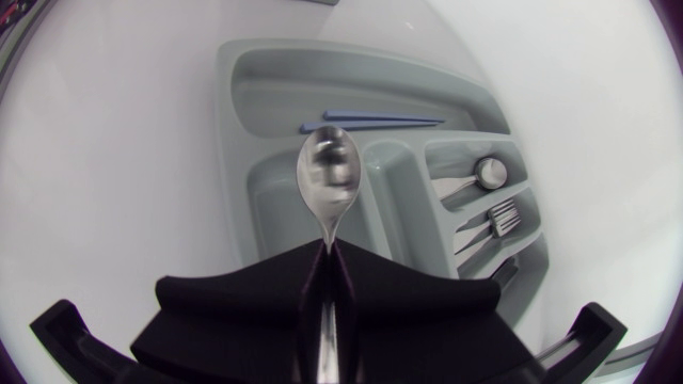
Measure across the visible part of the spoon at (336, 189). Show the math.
Real size: about 2.3 cm
Edges: (300, 189), (358, 189)
Apparent size = 358 - 300 = 58 px
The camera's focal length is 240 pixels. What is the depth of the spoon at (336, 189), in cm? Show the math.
Depth = focal length * real size / apparent size = 240 * 2.3 / 58 = 9.5 cm
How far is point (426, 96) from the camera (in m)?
0.26
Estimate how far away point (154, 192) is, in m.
0.12
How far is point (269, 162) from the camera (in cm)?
12.2
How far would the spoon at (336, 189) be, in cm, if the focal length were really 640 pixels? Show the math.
Depth = focal length * real size / apparent size = 640 * 2.3 / 58 = 25.4 cm
